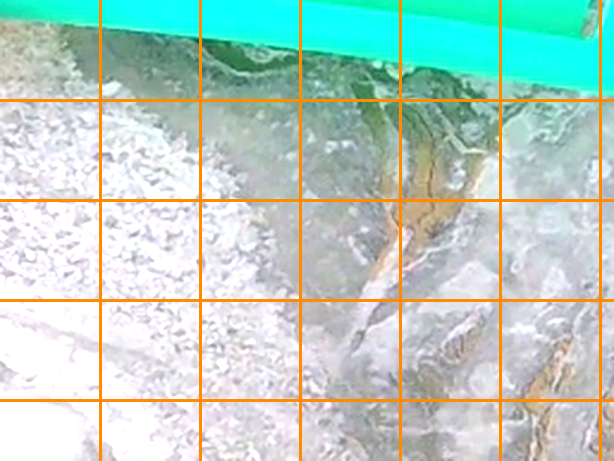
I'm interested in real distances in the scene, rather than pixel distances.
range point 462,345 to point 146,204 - 6 cm
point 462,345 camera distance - 16 cm
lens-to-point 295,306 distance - 16 cm
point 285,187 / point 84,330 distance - 4 cm
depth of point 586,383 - 16 cm
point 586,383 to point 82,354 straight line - 8 cm
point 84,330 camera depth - 16 cm
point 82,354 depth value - 16 cm
